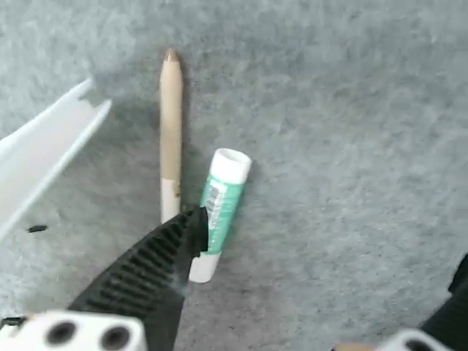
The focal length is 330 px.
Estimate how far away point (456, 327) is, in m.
0.073
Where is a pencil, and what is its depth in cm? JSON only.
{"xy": [171, 124], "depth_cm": 17.8}
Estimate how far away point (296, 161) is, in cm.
18.1
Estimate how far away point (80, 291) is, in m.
0.238
